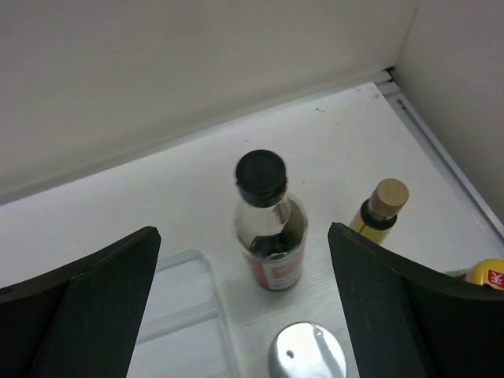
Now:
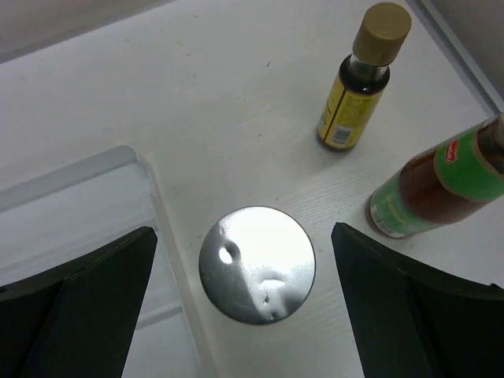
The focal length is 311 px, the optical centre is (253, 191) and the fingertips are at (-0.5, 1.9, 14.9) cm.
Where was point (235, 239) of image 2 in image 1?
[292, 346]
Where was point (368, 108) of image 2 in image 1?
[382, 236]
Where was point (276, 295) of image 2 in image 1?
out of view
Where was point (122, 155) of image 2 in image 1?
[189, 254]
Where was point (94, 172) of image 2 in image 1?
[167, 265]
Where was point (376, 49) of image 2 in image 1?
[385, 208]
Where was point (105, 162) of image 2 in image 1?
[177, 259]
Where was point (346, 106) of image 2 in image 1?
[365, 234]
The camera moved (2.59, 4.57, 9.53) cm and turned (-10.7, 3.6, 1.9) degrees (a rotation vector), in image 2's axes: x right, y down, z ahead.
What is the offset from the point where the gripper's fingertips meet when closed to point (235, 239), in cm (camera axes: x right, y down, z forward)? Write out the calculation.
Match in image 1: (292, 346)
Lens distortion: small
Corrected for the turn = (292, 346) rotated by (10.7, -3.6, -1.9) degrees = (274, 277)
Disparity in x = 274 − 235 = 39 px
Pixels from centre = 274 − 253 = 21 px
Depth = (focal length × move right − pixels from centre × move ahead) / disparity = (311 × 2.59 − 21 × 9.53) / 39 = (805.49 − 200.13) / 39 = 605.36 / 39 = 15.5 cm
Right of the camera = (x − centre x) × depth / focal length = (235 − 253) × 15.5 / 311 = -0.9 cm
Down from the camera = (y − centre y) × depth / focal length = (239 − 191) × 15.5 / 311 = 2.4 cm
From the fingertips = (right, down, depth) − fingertips = (-0.9, 2.4, 15.5) − (-0.5, 1.9, 14.9) = (-0.4, 0.5, 0.6) cm
Would closing now pinch that exact spot? yes
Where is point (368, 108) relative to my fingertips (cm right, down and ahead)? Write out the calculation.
Match in image 1: (382, 236)
Lens distortion: small
Corrected for the turn = (382, 236) rotated by (10.7, -3.6, -1.9) degrees = (359, 173)
Disparity in y = 173 − 108 = 65 px
Pixels from centre = 173 − 191 = -18 px
Depth = (focal length × move down − pixels from centre × move ahead) / disparity = (311 × 4.57 − (-18) × 9.53) / 65 = (1421.27 − (-171.54)) / 65 = 1592.81 / 65 = 24.5 cm
Right of the camera ≈ 9.2 cm
Down from the camera ≈ -6.6 cm
From the fingertips = (right, down, depth) − fingertips = (9.2, -6.6, 24.5) − (-0.5, 1.9, 14.9) = (9.7, -8.5, 9.6) cm
Would closing now pinch that exact spot? no
